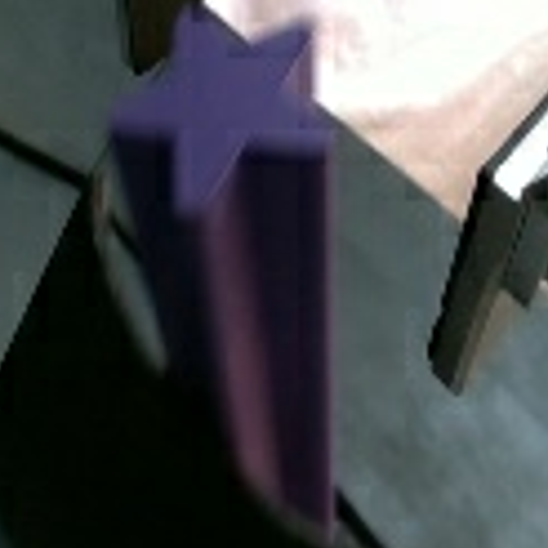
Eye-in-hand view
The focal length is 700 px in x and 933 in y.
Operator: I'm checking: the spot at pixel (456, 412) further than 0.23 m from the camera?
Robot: Yes
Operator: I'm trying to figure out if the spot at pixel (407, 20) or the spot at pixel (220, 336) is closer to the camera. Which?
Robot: The spot at pixel (220, 336)
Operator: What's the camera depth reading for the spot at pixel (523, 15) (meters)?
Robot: 0.622 m
